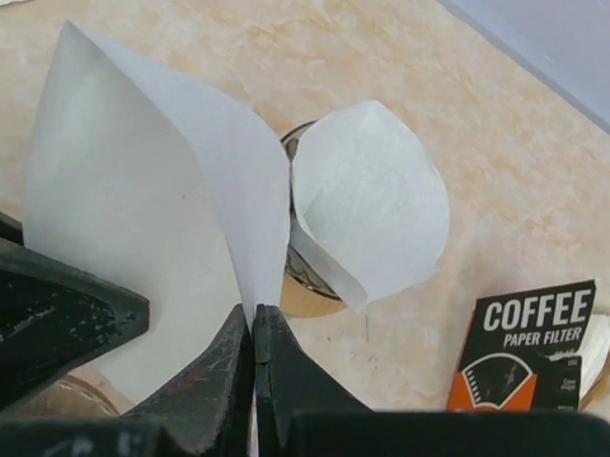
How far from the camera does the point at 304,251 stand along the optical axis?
0.974ft

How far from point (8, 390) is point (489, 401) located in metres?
0.41

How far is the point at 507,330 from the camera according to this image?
48.9cm

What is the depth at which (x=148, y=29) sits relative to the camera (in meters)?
0.47

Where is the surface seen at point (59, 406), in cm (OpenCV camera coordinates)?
(-12.4, 9.0, 26.7)

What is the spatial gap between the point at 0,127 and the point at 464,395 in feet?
1.47

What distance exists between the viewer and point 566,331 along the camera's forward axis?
434 millimetres

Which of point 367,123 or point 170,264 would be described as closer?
point 170,264

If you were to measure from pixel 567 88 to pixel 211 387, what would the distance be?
70.6 cm

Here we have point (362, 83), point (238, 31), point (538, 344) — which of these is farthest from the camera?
point (362, 83)

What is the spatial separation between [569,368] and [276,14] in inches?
15.78

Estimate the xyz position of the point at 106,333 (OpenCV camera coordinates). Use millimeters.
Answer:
(-57, 30, 153)

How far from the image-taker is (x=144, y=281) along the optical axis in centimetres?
15.6

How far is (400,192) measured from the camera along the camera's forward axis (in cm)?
32.7

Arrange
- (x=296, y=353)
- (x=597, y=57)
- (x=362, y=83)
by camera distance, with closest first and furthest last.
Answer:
(x=296, y=353) → (x=362, y=83) → (x=597, y=57)

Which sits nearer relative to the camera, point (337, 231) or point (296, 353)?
point (296, 353)

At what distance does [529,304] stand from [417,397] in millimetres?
128

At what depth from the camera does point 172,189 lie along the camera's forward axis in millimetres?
145

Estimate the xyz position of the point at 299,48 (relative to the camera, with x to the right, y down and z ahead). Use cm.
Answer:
(-0.7, -17.4, 53.4)

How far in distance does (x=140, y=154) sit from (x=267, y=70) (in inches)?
15.49

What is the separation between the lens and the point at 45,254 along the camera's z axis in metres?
0.15

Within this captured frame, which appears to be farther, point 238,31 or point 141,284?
point 238,31

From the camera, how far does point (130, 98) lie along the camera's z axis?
0.14 metres
